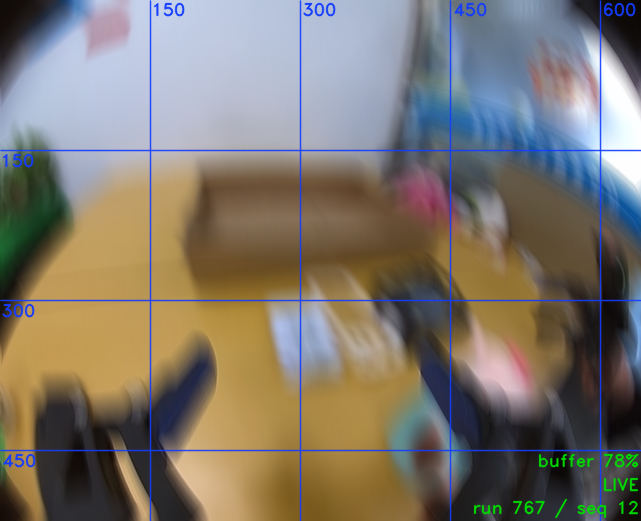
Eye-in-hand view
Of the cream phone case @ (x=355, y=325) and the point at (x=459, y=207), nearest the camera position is the cream phone case @ (x=355, y=325).
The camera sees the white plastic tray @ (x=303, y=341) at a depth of 10.5 inches.
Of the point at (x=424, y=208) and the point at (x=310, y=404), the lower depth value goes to the point at (x=310, y=404).
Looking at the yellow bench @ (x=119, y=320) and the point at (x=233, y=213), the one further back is the point at (x=233, y=213).
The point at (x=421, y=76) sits 34.3 inches from the camera.
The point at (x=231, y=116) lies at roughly 32.7 inches from the camera.
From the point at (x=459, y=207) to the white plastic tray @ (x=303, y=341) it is 38.3 inches.
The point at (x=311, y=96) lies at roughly 34.5 inches from the camera.
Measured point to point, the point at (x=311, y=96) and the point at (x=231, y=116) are 14.3 inches apart.
